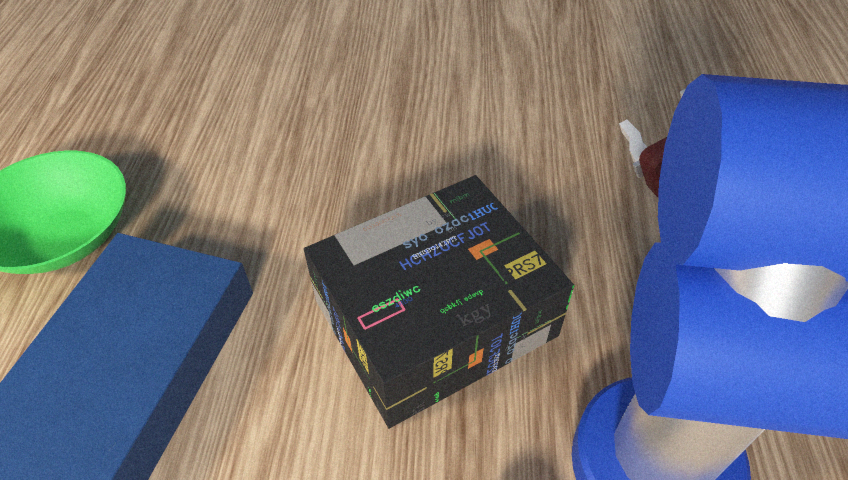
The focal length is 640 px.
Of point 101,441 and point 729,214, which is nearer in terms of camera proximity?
point 729,214

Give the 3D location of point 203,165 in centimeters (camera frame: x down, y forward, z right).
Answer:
(-8.5, 72.9, -25.1)

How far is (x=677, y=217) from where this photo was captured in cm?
33.2

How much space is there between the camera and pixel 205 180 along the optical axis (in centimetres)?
71.4

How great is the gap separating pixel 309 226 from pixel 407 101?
0.229 metres

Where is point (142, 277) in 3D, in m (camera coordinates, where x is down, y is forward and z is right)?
(0.033, 0.567, -0.250)

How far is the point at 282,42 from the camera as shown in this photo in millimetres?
884

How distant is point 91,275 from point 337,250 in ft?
0.737

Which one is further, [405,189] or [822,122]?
[405,189]

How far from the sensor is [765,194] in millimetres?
279

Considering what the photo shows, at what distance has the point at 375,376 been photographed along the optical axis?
1.585 ft

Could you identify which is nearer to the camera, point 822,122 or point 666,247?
point 822,122

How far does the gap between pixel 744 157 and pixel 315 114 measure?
58.9 cm

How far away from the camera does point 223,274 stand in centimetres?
56.9

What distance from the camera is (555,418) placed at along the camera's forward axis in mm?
534

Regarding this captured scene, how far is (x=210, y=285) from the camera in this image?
0.561 m

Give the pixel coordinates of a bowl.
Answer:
(57, 209)

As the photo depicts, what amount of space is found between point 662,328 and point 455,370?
0.212 meters
